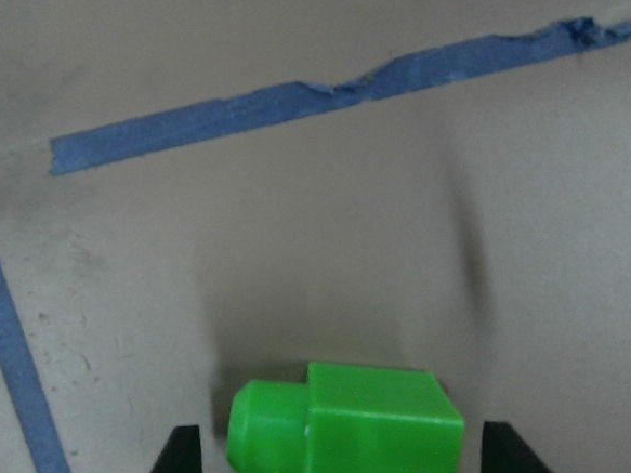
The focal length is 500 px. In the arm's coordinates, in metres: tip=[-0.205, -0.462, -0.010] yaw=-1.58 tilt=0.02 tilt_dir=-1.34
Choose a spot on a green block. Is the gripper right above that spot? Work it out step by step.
Green block: at (356, 442)
Where the gripper would land: (339, 438)
Offset right in the picture ≈ 0.002 m
Offset up in the picture ≈ 0.016 m
Picture right, in the arm's axes = (cos(yaw), sin(yaw)) = (cos(-1.58), sin(-1.58)) = (-0.009, -1.000)
Picture up, in the arm's axes = (-sin(yaw), cos(yaw)) = (1.000, -0.009)
Move = offset right · picture right + offset up · picture up = 0.002 · (-0.009, -1.000) + 0.016 · (1.000, -0.009) = (0.016, -0.002) m
New position = tip + move = (-0.205, -0.462) + (0.016, -0.002) = (-0.189, -0.464) m
Length of the move = √(0.016² + (-0.002)²) = 0.016 m
Lined up (within 0.02 m)? 0.016 < 0.02, so yes
